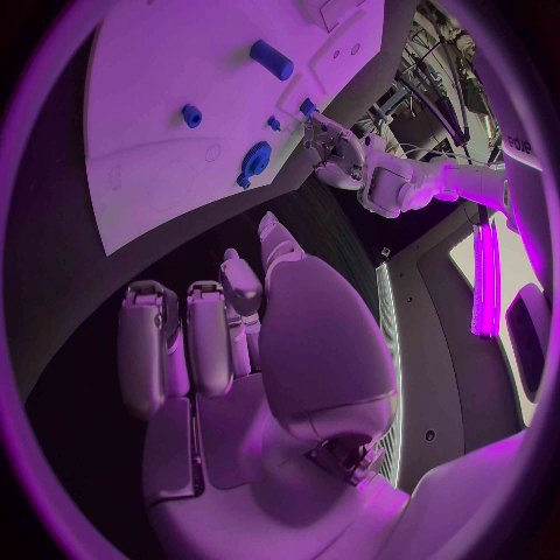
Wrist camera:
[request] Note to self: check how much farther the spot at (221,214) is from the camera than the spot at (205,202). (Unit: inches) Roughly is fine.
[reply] Around 4 in, I think.
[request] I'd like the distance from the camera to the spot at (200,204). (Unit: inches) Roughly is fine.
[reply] Around 9 in.
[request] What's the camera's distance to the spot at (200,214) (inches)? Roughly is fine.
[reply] Roughly 10 in.
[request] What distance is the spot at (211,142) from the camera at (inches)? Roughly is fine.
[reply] About 6 in.
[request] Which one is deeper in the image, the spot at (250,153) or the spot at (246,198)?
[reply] Probably the spot at (246,198).
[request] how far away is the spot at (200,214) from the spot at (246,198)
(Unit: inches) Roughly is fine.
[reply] Roughly 6 in in a straight line.
